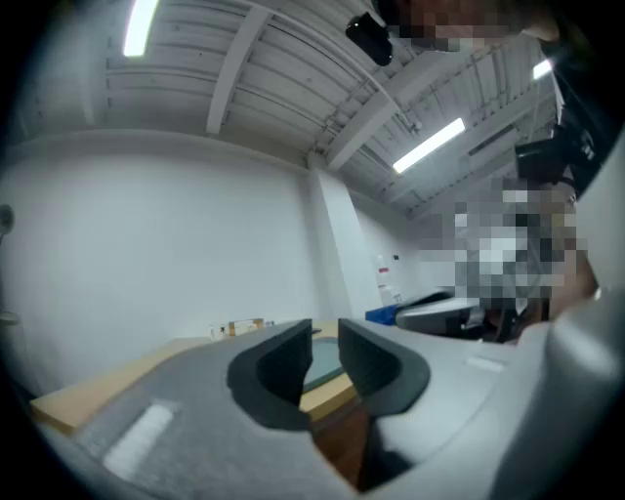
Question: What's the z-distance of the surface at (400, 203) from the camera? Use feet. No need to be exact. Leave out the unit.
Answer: 12

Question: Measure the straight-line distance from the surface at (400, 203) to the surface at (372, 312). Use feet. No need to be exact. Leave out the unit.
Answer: 14

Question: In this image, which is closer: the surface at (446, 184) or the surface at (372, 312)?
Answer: surface at (372, 312)

